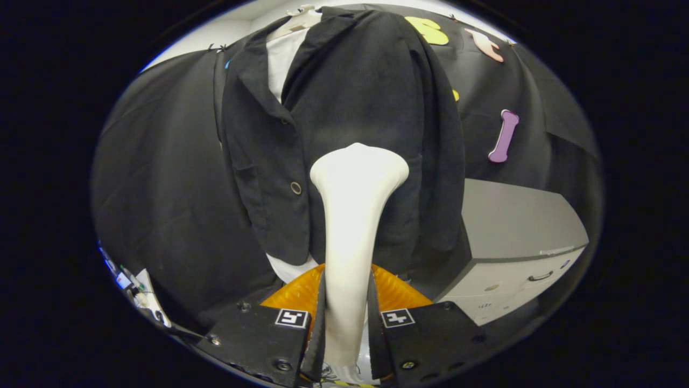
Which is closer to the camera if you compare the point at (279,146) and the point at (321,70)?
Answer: The point at (321,70)
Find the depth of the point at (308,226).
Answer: 29.6 centimeters
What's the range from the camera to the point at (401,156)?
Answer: 21.5 centimeters
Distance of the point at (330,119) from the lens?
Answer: 21.6 centimeters
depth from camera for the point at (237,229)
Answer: 93.7 centimeters
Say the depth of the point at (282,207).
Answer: 29.9 centimeters
